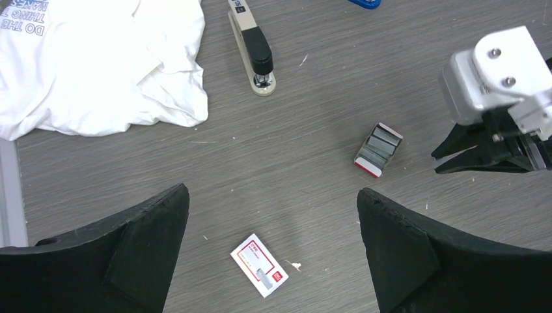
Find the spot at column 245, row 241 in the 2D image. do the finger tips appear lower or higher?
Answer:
Higher.
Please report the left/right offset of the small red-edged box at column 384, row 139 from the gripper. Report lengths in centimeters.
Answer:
15 cm to the right.
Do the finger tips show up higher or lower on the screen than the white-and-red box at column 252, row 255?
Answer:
Higher.
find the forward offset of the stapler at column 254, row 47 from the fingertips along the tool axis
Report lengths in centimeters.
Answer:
25 cm.
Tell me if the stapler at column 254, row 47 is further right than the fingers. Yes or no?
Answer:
No.
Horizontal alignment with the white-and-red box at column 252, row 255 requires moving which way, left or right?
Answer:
Left.
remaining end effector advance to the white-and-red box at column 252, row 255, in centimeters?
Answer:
5 cm.
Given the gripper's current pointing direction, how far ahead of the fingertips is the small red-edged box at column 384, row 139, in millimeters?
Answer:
187 mm.
